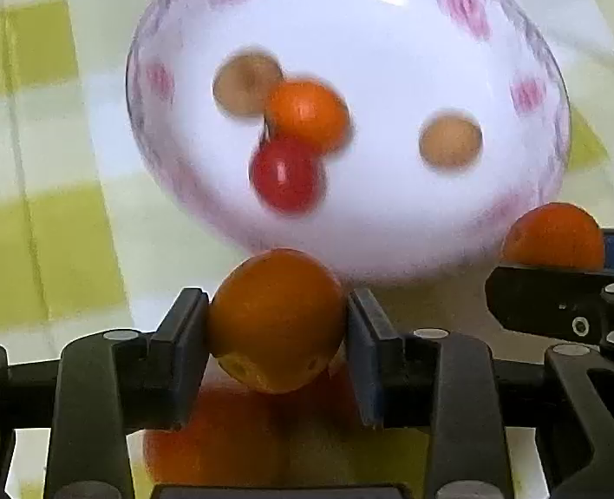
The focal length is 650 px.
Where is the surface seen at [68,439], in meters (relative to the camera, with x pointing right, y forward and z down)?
(-0.030, 0.076, 0.025)

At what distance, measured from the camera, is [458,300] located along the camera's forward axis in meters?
0.248

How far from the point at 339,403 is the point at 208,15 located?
7.01 inches

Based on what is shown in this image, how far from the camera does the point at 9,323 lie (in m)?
0.222

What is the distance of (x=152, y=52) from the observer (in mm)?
252

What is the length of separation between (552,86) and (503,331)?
105 mm

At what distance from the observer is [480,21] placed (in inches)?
11.22

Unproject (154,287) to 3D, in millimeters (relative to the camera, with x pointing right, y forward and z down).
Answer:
(-56, 237, 15)

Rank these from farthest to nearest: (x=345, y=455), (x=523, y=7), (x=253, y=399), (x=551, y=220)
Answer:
(x=523, y=7), (x=345, y=455), (x=253, y=399), (x=551, y=220)

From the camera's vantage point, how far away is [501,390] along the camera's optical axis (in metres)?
0.099

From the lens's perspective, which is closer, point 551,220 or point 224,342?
point 224,342

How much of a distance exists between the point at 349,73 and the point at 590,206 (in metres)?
0.125

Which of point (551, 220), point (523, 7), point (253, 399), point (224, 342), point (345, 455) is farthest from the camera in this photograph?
point (523, 7)

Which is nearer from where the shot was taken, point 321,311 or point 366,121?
point 321,311

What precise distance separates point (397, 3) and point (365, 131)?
7.6 centimetres

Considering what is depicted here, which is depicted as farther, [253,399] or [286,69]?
[286,69]

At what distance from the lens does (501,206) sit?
242 mm

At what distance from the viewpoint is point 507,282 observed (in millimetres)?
170

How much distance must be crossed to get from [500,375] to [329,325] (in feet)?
0.178

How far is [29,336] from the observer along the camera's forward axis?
222 millimetres

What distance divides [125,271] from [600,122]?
0.230 m

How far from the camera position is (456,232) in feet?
0.796

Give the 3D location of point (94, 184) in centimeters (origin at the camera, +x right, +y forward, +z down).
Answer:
(-8.6, 25.4, -2.5)
